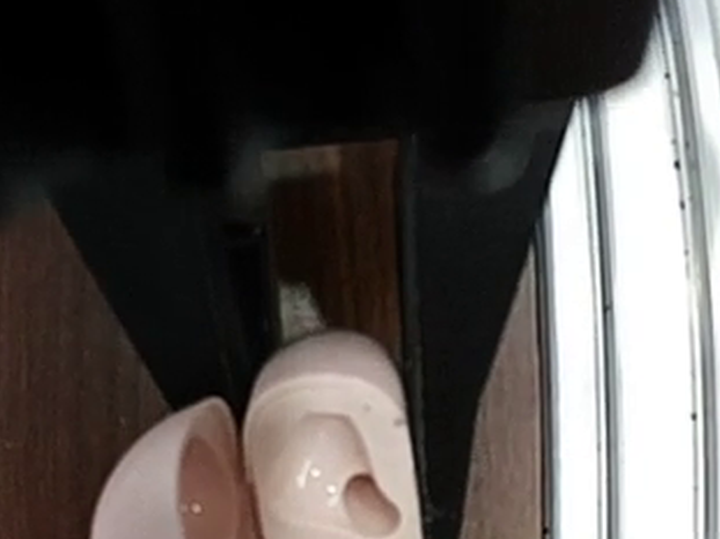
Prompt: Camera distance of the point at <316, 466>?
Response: 3.7 inches

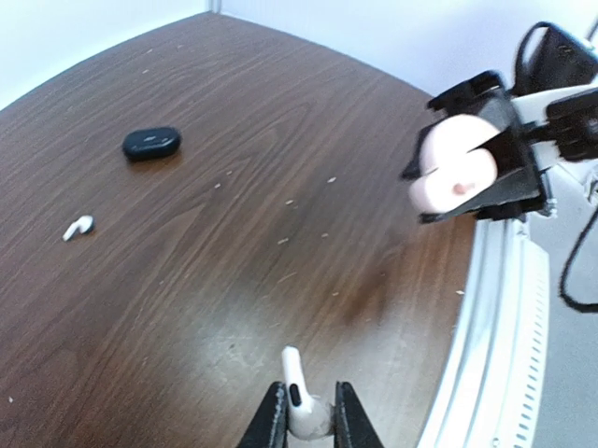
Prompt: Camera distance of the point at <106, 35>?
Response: 18.1 inches

